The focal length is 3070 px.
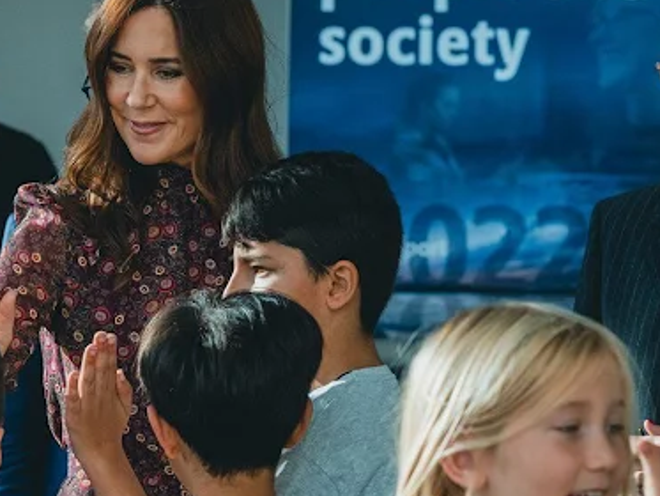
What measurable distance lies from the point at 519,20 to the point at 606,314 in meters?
4.19

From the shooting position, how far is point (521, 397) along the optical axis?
3.76 metres

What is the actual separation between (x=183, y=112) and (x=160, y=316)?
2.16ft

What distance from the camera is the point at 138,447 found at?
5.09 metres

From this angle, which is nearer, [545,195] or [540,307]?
[540,307]

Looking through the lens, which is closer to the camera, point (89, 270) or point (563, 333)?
point (563, 333)

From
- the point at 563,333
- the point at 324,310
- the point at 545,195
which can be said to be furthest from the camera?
the point at 545,195

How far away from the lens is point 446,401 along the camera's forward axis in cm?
382

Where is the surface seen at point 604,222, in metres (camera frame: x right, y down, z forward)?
(0.48, -0.04, 5.37)

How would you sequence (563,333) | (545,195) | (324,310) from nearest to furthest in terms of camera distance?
(563,333), (324,310), (545,195)

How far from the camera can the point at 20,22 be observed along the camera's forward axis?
11.2 meters

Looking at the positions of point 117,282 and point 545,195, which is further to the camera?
point 545,195

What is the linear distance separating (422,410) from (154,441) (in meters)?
1.27

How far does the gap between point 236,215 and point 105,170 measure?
1.03ft

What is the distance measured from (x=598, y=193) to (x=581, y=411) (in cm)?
572

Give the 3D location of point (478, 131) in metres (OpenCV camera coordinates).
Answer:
(0.46, -0.36, 9.52)

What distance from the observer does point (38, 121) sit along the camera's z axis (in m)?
11.3

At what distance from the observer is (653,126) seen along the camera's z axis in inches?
370

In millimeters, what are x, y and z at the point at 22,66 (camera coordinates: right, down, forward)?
(-1126, -663, 11240)

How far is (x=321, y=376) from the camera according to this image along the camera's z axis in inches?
193

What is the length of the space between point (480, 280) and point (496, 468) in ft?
18.5

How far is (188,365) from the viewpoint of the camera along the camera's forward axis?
4.44 metres

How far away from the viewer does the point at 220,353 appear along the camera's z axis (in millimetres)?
4448
